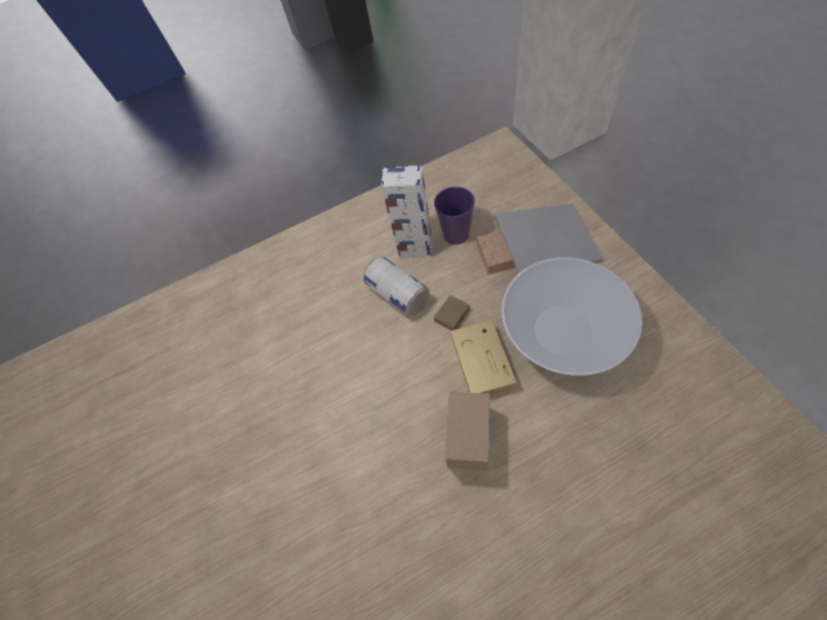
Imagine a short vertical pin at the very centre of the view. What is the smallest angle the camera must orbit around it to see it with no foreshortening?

60°

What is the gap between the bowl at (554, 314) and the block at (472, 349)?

3 cm

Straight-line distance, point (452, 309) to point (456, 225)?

17 cm

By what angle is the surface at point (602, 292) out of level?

50°

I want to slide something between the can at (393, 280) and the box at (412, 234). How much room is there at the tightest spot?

3 cm

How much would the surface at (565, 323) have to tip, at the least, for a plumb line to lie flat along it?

90°

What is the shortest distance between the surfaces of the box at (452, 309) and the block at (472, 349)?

1 cm

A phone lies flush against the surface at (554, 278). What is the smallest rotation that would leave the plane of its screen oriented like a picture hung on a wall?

40°

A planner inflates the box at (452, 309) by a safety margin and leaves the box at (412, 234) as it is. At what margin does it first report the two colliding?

11 cm

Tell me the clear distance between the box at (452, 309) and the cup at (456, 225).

13 cm

